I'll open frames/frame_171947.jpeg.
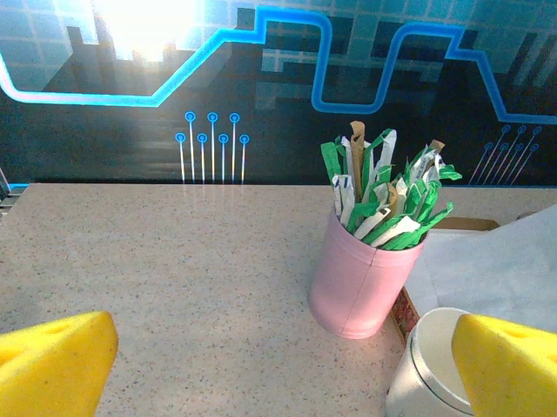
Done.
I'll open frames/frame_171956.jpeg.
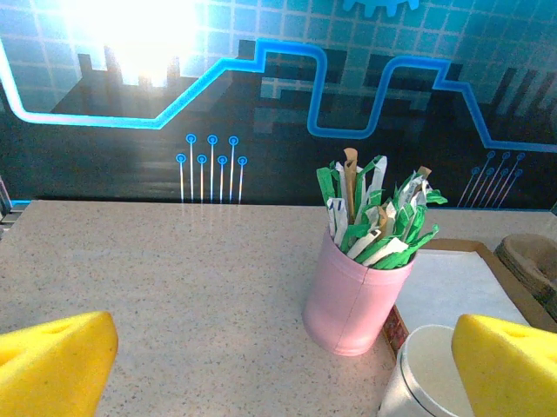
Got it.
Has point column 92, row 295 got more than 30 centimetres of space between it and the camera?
yes
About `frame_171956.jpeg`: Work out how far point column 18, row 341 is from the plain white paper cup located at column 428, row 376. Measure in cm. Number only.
37.8
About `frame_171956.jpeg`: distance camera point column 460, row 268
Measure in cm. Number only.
53.8
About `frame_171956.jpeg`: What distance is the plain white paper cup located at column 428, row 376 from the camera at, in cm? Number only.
34.9
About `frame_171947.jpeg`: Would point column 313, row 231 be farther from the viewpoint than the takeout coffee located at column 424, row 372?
yes
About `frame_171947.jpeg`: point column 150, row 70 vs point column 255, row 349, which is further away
point column 150, row 70
